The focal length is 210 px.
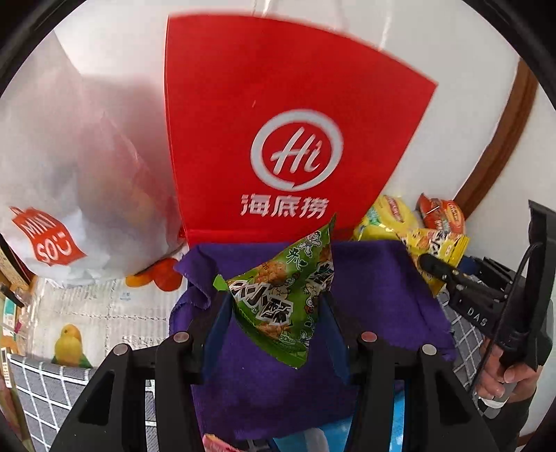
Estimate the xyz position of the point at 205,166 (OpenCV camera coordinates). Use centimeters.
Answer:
(-6.0, -6.6, 17.2)

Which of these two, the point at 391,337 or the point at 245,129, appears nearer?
the point at 245,129

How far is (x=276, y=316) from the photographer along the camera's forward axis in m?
0.110

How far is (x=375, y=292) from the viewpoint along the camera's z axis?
27.2 cm

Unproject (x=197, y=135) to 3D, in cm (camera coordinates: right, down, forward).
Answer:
(-6.1, -8.4, 14.7)

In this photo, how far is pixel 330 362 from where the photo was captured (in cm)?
20.4

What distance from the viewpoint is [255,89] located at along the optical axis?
0.414 feet

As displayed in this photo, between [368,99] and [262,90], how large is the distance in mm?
87

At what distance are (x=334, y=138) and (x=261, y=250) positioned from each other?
152 mm

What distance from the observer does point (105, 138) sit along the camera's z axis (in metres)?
0.130

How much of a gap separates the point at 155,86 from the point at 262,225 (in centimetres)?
21.4

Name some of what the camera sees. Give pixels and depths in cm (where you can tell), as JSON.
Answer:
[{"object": "white plastic bag", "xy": [70, 167]}, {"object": "green snack packet", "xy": [283, 296], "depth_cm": 11.1}, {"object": "red paper bag", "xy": [278, 122], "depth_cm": 15.1}]

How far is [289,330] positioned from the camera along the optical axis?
112 mm

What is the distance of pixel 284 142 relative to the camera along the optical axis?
168mm

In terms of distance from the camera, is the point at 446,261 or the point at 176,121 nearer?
the point at 176,121

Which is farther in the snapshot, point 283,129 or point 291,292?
point 283,129

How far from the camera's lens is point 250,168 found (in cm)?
18.4

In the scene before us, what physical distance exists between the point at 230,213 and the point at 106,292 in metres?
0.194
